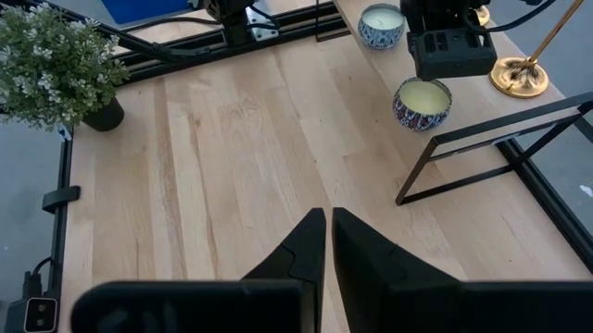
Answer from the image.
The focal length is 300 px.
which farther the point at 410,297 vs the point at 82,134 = point at 82,134
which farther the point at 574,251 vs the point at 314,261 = point at 574,251
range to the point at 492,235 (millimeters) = 436
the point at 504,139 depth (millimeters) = 357
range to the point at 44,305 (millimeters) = 402
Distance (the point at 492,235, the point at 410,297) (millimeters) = 479
